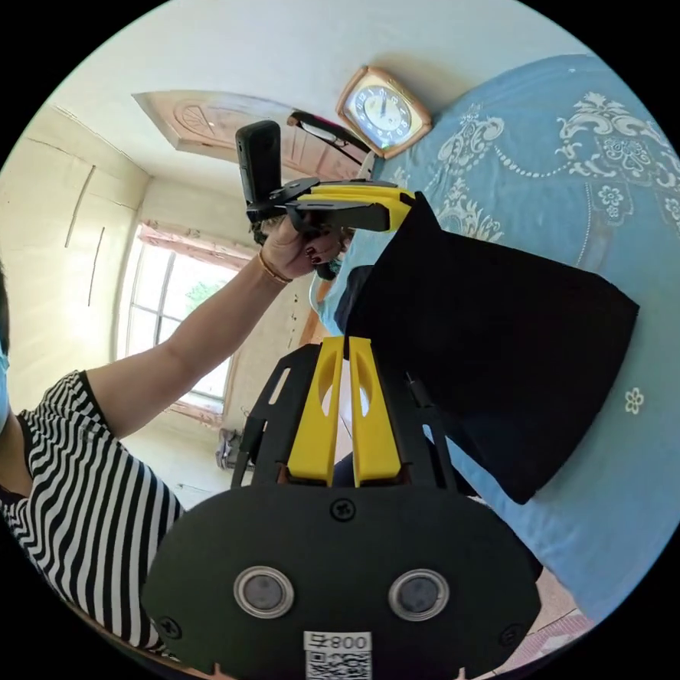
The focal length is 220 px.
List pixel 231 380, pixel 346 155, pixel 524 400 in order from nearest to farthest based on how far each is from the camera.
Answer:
1. pixel 524 400
2. pixel 346 155
3. pixel 231 380

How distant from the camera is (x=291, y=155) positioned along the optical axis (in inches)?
42.88

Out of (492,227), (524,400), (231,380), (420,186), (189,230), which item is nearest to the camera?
(524,400)

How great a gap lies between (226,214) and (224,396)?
2.298 meters

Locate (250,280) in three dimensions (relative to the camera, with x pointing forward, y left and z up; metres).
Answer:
(0.252, 0.112, 0.074)

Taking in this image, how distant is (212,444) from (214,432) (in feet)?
0.898

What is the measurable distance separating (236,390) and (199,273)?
62.68 inches

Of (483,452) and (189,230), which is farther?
(189,230)

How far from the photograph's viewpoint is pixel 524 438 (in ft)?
0.424

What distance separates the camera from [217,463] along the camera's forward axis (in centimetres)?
250.2

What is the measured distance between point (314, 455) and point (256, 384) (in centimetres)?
299.7

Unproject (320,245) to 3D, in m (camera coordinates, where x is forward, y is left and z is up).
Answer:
(0.212, 0.021, 0.098)

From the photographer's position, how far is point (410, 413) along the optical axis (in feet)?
0.248

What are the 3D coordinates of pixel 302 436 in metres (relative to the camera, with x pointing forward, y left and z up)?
(0.068, 0.013, -0.032)

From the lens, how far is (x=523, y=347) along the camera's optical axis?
0.155 metres

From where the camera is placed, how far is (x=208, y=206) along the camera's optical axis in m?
1.896

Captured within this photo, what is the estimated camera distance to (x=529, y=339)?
0.151m

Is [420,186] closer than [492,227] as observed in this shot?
No

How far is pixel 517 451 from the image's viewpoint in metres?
0.130

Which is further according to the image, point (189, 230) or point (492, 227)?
point (189, 230)

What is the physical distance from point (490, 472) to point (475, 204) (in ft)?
1.163

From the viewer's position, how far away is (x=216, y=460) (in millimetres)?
2580

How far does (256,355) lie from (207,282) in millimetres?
1107
